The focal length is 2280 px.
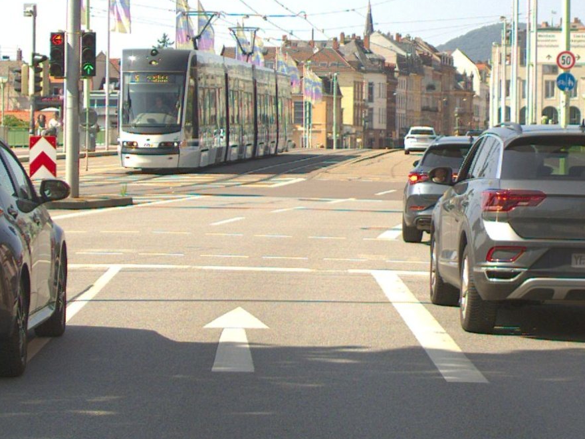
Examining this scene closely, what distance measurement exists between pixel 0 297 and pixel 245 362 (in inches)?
90.5

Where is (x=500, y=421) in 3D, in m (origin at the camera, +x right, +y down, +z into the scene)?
(1.06, 1.03, 11.74)

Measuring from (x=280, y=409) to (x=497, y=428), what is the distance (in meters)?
1.28

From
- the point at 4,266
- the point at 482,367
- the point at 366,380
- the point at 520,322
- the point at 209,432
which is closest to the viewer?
the point at 209,432

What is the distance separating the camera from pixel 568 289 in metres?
15.9

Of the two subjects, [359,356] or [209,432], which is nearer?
[209,432]

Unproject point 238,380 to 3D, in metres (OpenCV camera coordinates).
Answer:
(-0.32, 0.94, 13.34)

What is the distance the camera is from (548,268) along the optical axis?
1585cm

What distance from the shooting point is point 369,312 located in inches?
722

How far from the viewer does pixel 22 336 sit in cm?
1262

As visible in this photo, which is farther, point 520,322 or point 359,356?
point 520,322

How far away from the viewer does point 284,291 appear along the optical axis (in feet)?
66.7

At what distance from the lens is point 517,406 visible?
12481mm

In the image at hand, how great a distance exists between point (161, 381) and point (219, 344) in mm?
2289

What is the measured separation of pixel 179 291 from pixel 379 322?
3142mm

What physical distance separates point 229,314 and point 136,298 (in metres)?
1.61

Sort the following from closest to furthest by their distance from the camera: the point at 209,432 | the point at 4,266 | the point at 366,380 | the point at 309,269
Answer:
the point at 209,432 → the point at 4,266 → the point at 366,380 → the point at 309,269

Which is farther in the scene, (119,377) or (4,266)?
(119,377)

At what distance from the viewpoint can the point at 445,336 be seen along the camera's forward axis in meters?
16.3

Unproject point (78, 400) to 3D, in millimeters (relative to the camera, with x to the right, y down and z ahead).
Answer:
(-1167, 977, 12443)

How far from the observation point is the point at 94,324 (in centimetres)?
1693

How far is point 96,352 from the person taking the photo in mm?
14955

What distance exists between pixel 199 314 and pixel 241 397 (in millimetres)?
5216
